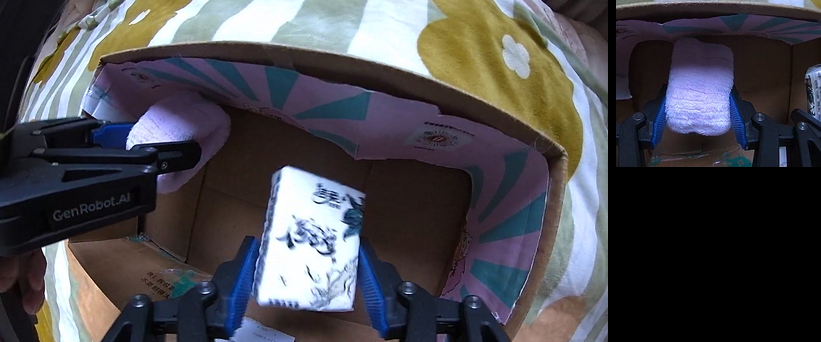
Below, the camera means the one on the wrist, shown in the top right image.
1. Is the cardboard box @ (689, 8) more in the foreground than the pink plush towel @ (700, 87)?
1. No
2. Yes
2.
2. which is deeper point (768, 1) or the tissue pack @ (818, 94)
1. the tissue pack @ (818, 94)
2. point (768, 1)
2.
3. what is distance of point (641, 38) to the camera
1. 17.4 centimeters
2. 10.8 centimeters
2.
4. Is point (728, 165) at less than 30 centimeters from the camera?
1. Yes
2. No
1.
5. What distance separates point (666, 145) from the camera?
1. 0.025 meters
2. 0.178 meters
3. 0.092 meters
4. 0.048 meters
2.
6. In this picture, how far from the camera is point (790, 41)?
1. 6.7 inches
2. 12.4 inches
1.
